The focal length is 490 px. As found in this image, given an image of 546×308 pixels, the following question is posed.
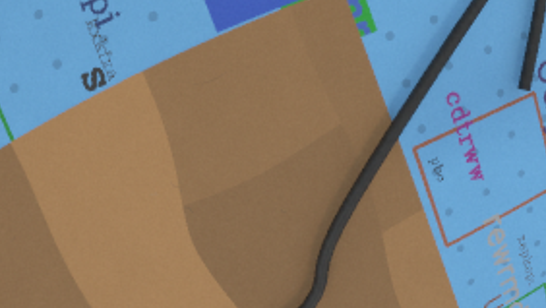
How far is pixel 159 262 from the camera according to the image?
17.5 cm

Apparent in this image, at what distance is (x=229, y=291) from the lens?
0.593 feet

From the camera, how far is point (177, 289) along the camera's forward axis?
178 millimetres

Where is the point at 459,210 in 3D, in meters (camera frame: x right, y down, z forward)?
(0.076, 0.023, 0.186)

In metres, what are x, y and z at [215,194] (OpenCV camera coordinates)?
(-0.021, 0.014, 0.172)

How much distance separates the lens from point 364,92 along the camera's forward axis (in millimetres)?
171

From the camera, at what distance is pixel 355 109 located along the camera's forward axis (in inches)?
6.76

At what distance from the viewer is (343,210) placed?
174 millimetres

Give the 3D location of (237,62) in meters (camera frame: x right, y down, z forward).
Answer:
(-0.013, -0.031, 0.164)

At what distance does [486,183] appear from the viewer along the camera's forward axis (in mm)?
185

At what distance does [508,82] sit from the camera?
177 millimetres

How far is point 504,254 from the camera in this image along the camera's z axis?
7.64 inches
